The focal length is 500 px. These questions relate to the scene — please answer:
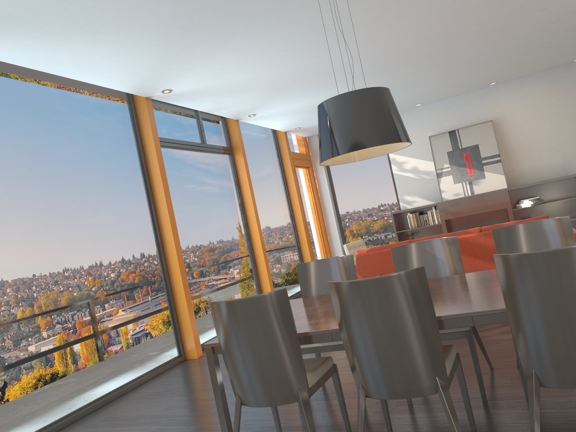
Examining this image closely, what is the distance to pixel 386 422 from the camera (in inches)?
111

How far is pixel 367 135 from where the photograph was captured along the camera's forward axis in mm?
2772

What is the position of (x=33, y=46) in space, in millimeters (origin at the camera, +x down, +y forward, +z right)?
(-1351, 4078, -2081)

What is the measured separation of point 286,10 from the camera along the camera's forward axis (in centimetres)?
441

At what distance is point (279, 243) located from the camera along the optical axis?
8980mm

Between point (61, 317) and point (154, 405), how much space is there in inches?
45.3

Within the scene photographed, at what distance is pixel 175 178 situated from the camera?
6.49 m

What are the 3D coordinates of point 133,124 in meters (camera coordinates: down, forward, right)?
(-1.04, 5.94, -1.84)

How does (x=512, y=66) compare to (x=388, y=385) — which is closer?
(x=388, y=385)

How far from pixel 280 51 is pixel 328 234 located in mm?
6036

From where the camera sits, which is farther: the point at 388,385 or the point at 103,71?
the point at 103,71

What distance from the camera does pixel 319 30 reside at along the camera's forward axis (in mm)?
5022

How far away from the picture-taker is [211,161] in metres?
7.41

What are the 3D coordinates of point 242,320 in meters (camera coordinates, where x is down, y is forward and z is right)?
(0.55, 2.50, -0.23)

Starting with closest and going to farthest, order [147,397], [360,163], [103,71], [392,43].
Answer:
[147,397] → [103,71] → [392,43] → [360,163]

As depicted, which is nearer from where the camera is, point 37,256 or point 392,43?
point 37,256

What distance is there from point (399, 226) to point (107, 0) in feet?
25.2

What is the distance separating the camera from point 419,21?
5340 millimetres

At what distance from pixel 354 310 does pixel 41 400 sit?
318cm

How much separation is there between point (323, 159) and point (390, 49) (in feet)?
12.2

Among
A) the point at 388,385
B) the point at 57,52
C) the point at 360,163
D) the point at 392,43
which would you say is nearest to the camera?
the point at 388,385

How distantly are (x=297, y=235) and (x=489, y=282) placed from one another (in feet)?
22.7

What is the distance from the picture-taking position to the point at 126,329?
203 inches
